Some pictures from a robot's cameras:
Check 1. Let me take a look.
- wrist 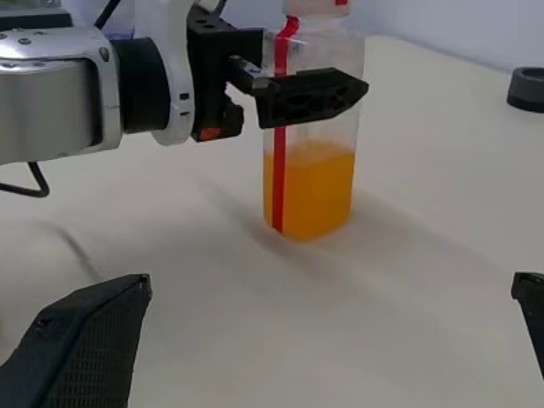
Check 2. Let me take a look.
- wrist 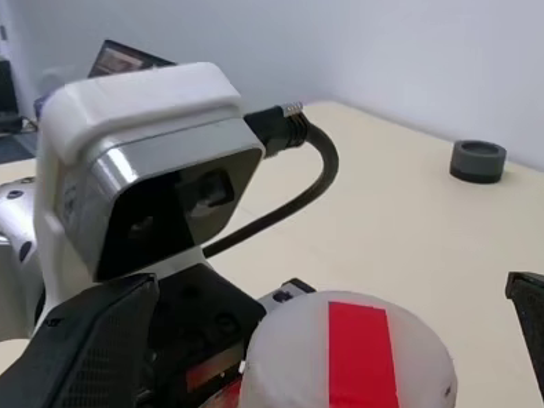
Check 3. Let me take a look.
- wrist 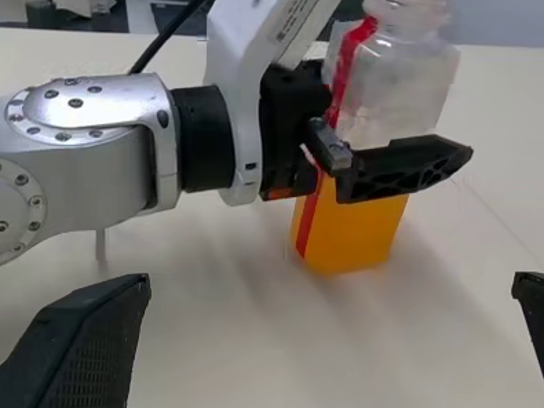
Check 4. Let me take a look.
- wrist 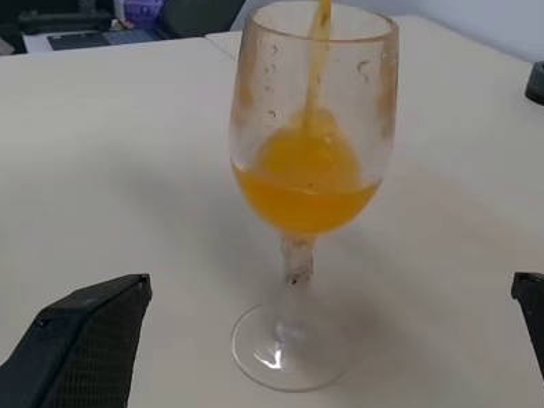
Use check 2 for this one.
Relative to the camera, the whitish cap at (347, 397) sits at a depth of 9.0 cm.
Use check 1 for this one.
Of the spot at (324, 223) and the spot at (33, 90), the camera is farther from the spot at (324, 223).
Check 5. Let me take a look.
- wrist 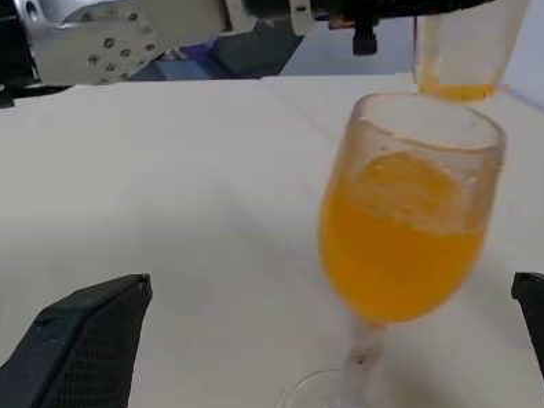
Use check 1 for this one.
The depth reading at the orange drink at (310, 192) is 36.0 cm.
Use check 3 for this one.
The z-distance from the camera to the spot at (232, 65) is 22.6 cm.
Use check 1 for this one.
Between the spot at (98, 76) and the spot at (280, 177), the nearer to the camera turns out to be the spot at (98, 76).
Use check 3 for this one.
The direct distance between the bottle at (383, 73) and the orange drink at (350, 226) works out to 10.0 cm.
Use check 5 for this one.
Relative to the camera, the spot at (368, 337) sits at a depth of 24.7 cm.
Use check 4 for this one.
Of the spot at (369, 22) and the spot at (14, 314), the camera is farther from the spot at (14, 314).
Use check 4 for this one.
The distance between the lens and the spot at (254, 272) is 33.7 cm.
